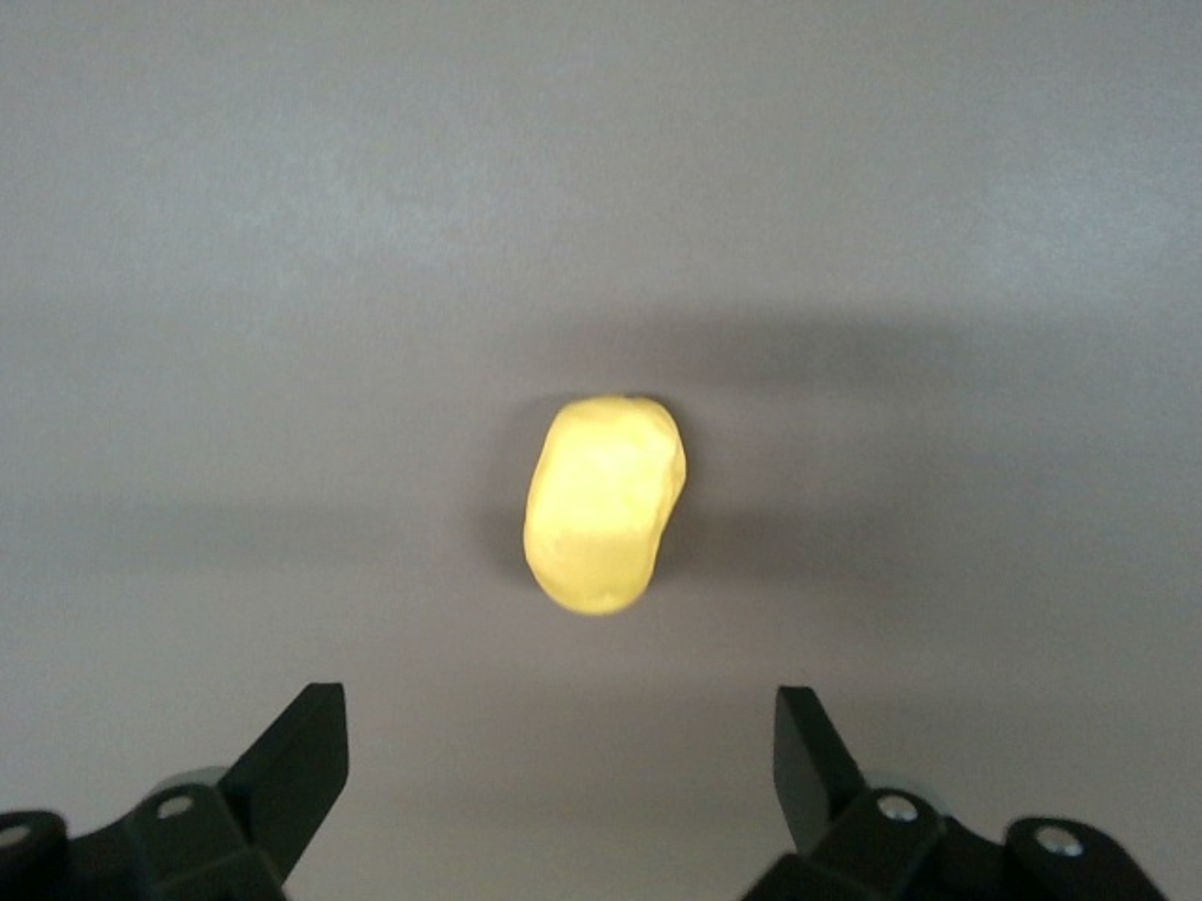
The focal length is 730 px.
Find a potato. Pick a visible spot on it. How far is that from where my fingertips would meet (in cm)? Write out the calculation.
Where the fingertips would meet: at (560, 733), depth ≈ 16.4 cm
Potato: at (603, 502), depth ≈ 27.5 cm
Ahead = object depth - fingertip depth = 27.5 - 16.4 = 11.1 cm
Right of the fingertips ≈ 0.9 cm
Down from the fingertips ≈ -4.6 cm
Total distance = sqrt(ahead^2 + right^2 + down^2) = sqrt(11.1^2 + 0.9^2 + (-4.6)^2) = 12.0 cm
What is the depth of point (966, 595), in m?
0.332
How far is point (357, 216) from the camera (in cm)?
29.7
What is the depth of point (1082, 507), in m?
0.321
